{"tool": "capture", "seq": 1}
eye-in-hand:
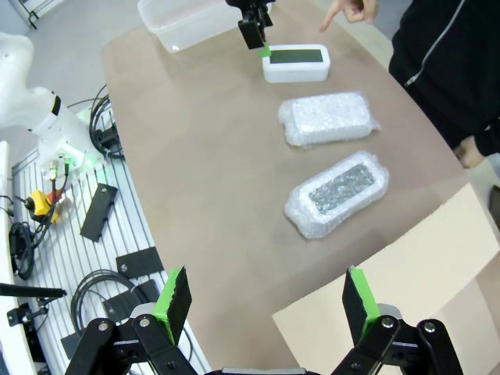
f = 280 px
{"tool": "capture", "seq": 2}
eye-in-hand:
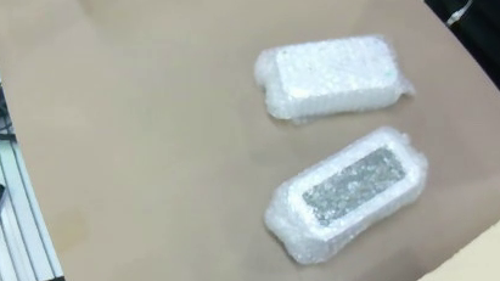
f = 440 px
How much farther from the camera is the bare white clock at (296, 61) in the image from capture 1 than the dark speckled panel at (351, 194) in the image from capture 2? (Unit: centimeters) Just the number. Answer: 10.1
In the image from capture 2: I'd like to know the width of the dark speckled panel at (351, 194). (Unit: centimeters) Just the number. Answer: 4.0
